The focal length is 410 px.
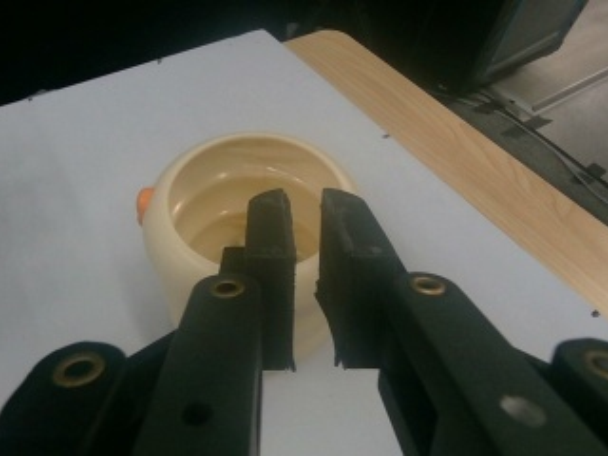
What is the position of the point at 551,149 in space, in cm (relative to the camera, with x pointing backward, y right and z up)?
(-157.6, 90.4, 28.9)

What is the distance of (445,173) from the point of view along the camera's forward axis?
381 millimetres

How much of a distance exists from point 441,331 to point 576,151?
1834 mm

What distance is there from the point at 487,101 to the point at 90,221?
68.55 inches

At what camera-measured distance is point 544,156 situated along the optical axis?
1.55 metres

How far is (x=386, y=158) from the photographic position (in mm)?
353

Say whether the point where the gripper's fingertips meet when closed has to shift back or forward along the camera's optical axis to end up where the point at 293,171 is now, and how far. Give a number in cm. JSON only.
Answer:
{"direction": "forward", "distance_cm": 11.2}

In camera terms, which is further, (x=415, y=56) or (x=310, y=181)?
(x=415, y=56)

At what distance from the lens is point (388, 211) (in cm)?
31.7

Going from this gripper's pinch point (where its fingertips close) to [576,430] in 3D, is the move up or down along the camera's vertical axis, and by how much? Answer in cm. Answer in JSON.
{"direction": "down", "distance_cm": 1.6}

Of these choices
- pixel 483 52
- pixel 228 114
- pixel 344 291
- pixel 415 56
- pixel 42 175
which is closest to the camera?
pixel 344 291

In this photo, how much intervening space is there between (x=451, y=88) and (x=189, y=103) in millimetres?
1446

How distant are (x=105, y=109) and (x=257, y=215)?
327 millimetres

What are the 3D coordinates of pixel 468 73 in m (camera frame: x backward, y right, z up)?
(-1.518, 0.584, 0.554)

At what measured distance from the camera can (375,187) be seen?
33.1cm

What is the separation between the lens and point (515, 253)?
0.31 meters

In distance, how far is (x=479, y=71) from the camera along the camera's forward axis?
60.51 inches

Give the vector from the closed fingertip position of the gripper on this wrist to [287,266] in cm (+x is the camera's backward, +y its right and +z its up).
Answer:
(3.2, -0.3, -0.1)

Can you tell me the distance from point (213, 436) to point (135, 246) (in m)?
0.25

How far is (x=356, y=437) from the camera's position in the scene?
0.22 meters

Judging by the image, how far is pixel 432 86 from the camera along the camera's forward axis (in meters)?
1.63

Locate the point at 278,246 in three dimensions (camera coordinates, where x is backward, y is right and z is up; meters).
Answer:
(-0.084, -0.005, -0.004)

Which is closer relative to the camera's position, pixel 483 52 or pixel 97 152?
pixel 97 152

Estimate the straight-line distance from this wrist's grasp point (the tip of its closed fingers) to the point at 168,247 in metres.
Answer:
0.08

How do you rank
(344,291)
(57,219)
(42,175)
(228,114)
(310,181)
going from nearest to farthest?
(344,291)
(310,181)
(57,219)
(42,175)
(228,114)

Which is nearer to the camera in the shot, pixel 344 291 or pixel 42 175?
pixel 344 291

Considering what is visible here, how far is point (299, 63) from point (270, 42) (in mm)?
49
